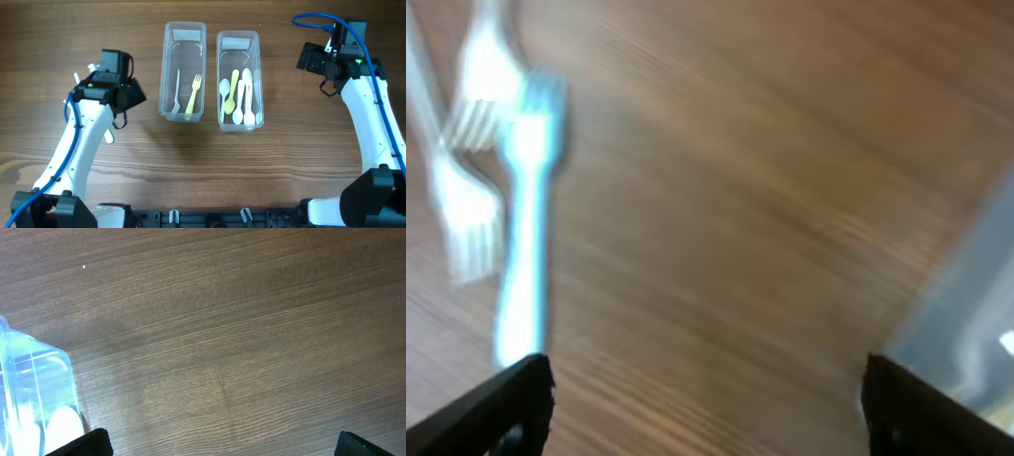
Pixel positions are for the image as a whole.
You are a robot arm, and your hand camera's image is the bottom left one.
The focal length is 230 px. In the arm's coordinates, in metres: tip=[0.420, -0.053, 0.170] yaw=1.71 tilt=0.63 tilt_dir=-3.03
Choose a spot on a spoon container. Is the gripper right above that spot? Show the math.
Spoon container: pixel (31, 400)
Going straight down, the gripper lands at: (220, 417)
Gap right in the image ≈ -0.222 m
Gap up in the image ≈ 0.018 m
Image right, in the arm's axes = (cos(yaw), sin(yaw)) = (cos(1.71), sin(1.71)) = (-0.139, 0.990)
Image up, in the arm's axes = (-sin(yaw), cos(yaw)) = (-0.990, -0.139)
Move = gap right × image right + gap up × image up = -0.222 × (-0.139, 0.990) + 0.018 × (-0.990, -0.139) = (0.013, -0.222) m
New position = tip + move = (0.420, -0.053) + (0.013, -0.222) = (0.433, -0.275) m
Length of the move = √(0.013² + (-0.222)²) = 0.222 m
Lined up (within 0.02 m)? 0.222 ≥ 0.02, so no
